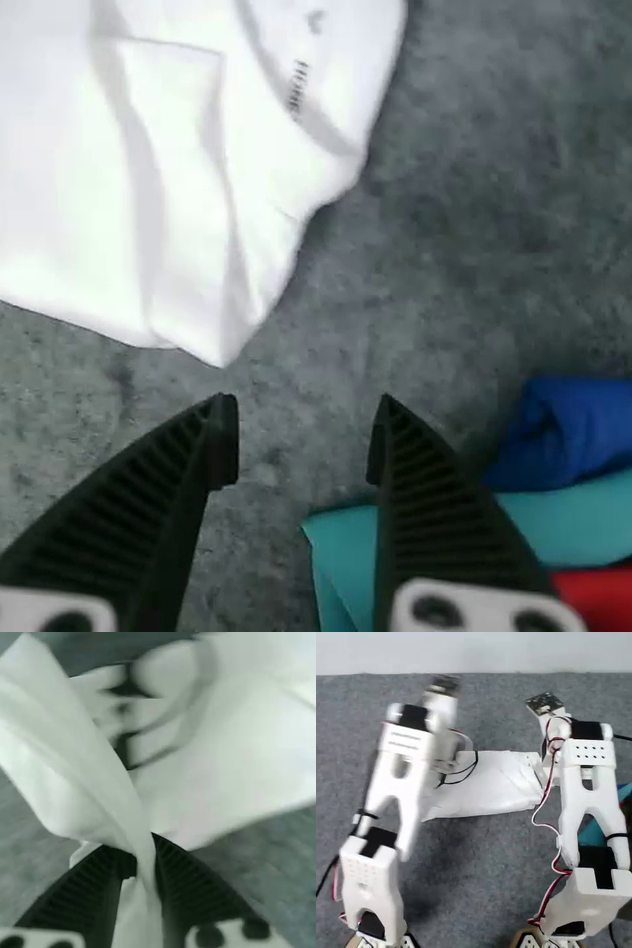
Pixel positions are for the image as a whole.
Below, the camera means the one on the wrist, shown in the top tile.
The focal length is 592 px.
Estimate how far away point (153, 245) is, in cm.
14.9
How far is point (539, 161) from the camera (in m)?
0.18
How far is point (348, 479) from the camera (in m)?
0.21
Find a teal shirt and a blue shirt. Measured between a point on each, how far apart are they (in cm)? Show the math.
Teal shirt: at (582, 519), depth ≈ 17.3 cm
Blue shirt: at (595, 427), depth ≈ 17.5 cm
Gap in the image plane ≈ 2.7 cm
Depth gap = 17.5 − 17.3 = 0.2 cm
Total distance = √(gap in the image plane² + depth gap²) = √(2.7² + 0.2²) = 2.7 cm
